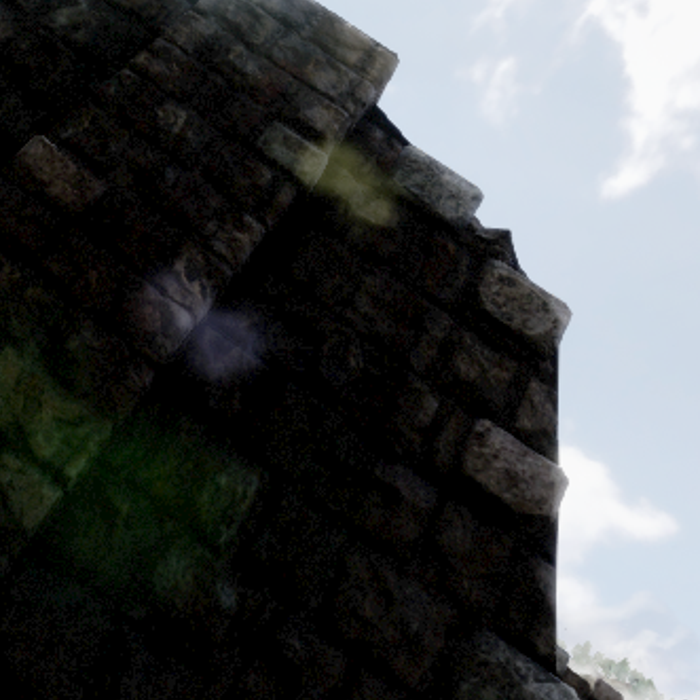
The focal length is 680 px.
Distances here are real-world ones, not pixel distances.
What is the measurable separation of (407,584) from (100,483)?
5.32ft

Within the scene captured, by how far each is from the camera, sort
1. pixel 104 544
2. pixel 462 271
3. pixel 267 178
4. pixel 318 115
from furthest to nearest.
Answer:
pixel 462 271
pixel 318 115
pixel 267 178
pixel 104 544

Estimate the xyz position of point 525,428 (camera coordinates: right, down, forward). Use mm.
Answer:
(1010, 425, 4173)

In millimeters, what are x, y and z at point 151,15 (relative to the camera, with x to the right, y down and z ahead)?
(-1396, -2361, 4392)

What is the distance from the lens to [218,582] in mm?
3423

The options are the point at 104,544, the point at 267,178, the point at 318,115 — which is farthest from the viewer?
the point at 318,115

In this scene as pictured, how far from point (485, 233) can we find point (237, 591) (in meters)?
2.63

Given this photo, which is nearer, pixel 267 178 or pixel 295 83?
pixel 267 178

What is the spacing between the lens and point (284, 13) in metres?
4.21

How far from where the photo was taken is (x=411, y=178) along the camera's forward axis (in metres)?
4.49

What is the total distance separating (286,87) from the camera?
13.2ft

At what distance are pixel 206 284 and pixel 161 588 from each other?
4.80 ft

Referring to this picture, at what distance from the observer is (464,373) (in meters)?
4.17

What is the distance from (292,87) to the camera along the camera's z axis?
4.03m

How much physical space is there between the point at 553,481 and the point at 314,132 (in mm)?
2414

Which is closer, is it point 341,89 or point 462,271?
point 341,89

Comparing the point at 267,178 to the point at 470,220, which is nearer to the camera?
the point at 267,178

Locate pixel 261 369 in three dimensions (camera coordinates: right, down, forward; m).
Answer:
(-0.50, 0.09, 3.81)

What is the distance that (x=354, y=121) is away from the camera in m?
4.22

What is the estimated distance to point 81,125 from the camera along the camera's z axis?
353 cm

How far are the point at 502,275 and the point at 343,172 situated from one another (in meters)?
1.23

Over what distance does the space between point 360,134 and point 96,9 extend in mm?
2053

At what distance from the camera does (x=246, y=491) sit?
3.59 m
